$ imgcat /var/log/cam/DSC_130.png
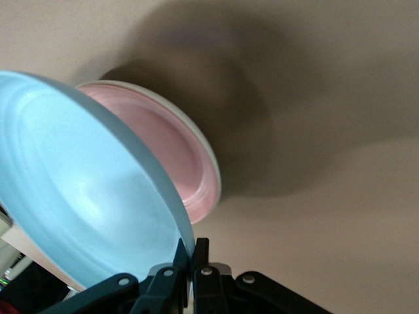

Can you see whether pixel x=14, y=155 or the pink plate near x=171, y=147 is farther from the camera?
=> the pink plate near x=171, y=147
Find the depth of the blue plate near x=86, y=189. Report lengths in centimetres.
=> roughly 19.1 cm
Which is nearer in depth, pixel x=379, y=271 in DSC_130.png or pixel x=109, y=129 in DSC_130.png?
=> pixel x=109, y=129 in DSC_130.png
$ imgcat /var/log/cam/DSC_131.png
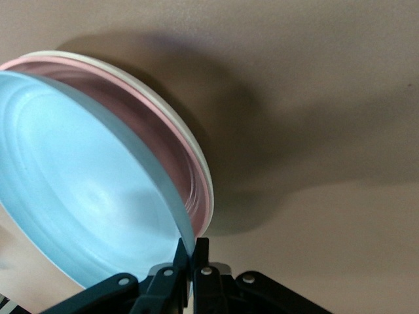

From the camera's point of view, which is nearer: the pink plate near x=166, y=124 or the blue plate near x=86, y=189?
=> the pink plate
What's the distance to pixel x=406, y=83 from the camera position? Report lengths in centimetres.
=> roughly 12.3 cm
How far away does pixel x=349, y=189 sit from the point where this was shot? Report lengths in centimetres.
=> roughly 16.9 cm
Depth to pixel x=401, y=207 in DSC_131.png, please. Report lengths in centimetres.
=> roughly 16.2 cm
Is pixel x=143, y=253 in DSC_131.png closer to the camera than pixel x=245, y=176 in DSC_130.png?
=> yes
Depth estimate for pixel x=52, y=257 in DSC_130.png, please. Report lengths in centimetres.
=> roughly 20.9 cm
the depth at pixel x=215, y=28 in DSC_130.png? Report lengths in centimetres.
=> roughly 18.4 cm
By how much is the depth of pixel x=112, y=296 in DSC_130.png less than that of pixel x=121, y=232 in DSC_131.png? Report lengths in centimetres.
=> 10.8 cm
